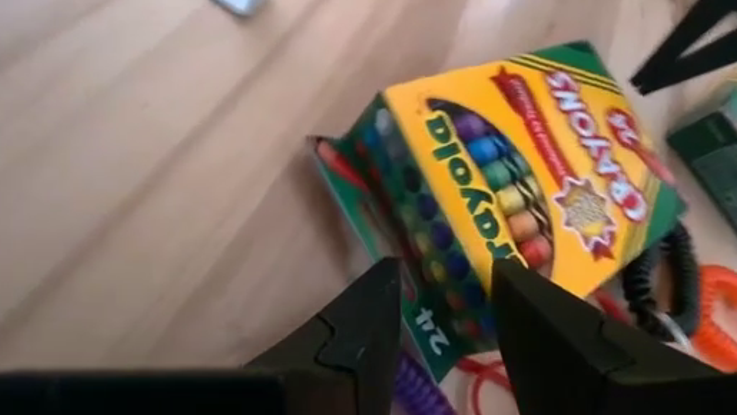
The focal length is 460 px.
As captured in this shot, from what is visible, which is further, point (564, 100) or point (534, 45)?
point (534, 45)

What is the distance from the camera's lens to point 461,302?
0.369 ft

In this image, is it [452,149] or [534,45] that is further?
[534,45]

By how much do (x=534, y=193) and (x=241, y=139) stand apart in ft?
0.259

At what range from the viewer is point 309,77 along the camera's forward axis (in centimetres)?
14.1

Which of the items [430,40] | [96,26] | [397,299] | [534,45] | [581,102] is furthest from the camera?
[534,45]

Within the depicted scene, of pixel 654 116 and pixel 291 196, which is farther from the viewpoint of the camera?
pixel 654 116

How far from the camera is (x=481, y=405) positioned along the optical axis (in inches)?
4.88

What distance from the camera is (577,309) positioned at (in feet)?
0.242

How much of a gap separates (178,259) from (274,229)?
0.023 meters

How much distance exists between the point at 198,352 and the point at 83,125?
2.29 inches

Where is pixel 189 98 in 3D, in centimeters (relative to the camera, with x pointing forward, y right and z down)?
(12.3, -4.6, -2.8)

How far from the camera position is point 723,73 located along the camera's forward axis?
0.267 meters

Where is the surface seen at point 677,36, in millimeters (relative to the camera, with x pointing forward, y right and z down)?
(155, 110, -61)

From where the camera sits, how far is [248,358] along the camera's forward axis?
0.106 m

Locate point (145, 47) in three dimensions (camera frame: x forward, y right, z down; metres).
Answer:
(0.123, -0.057, -0.041)

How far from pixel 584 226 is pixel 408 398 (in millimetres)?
66

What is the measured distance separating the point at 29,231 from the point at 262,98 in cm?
6.2

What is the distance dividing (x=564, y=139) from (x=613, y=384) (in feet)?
0.308

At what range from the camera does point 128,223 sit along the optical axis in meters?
0.107

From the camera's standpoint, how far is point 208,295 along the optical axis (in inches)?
4.24

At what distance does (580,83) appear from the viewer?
14.7 centimetres

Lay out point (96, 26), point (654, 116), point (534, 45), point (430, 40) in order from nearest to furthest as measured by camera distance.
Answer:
point (96, 26) < point (430, 40) < point (534, 45) < point (654, 116)
